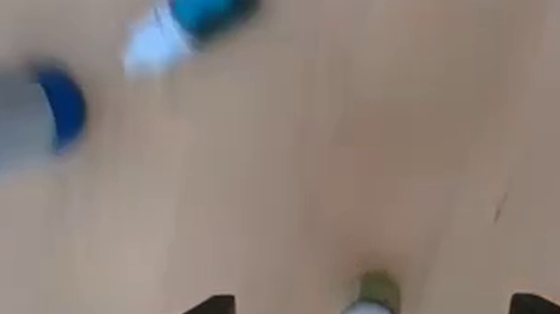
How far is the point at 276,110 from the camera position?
0.206m

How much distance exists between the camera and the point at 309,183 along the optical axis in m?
0.209

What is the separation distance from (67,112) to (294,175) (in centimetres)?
7.9

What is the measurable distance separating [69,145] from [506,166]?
151mm

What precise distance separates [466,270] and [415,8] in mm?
90

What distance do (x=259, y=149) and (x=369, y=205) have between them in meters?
0.043

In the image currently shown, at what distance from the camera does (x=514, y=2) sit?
0.613 feet

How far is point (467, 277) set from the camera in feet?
0.678

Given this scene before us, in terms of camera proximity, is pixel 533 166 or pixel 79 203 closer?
pixel 533 166

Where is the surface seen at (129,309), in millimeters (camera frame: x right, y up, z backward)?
(-59, -60, -232)

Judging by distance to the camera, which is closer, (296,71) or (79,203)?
(296,71)

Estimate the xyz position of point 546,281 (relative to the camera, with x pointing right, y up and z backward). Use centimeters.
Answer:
(9.2, -4.3, -20.2)

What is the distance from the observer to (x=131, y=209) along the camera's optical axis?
223mm

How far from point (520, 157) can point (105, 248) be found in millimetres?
152

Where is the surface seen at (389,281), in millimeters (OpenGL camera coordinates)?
(39, -45, -212)

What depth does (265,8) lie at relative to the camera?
20.0cm

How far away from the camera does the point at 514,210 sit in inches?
7.85

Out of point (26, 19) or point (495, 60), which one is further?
point (26, 19)

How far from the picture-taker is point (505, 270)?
20.4 centimetres

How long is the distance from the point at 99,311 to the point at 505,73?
0.172 m

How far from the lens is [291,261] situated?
0.217 m
